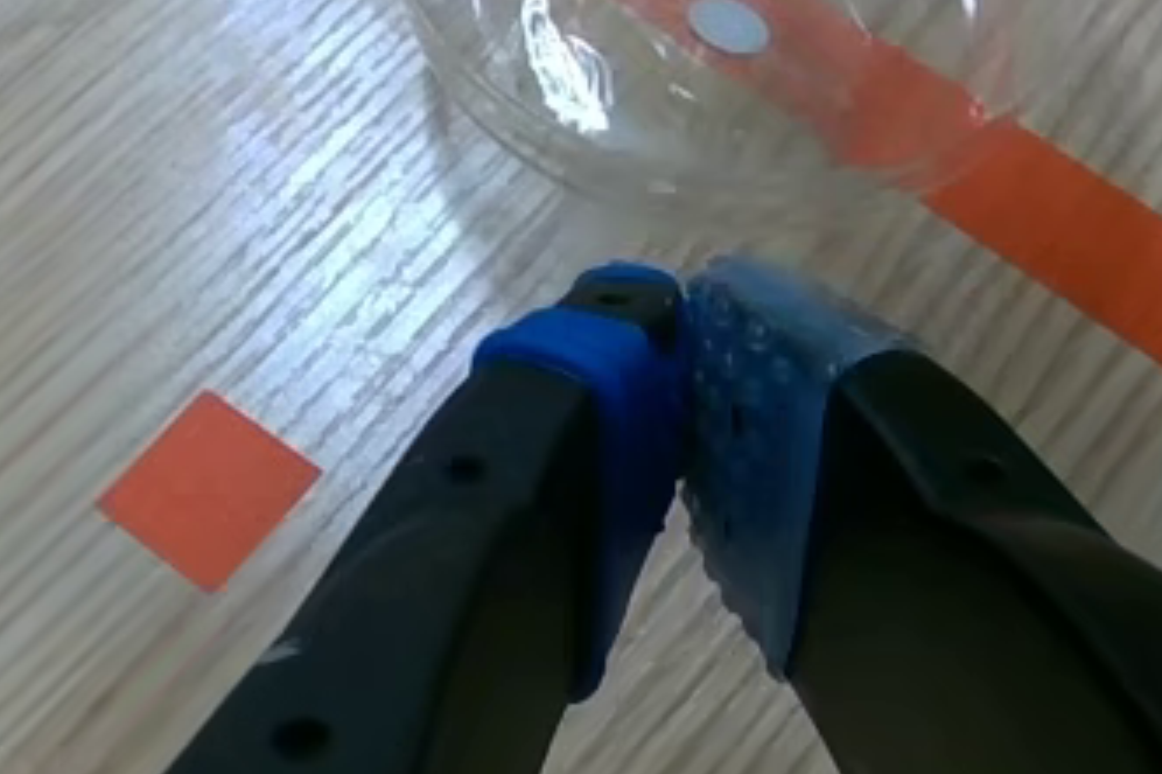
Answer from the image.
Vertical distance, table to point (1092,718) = 7.5 cm
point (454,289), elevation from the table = 0.0 cm
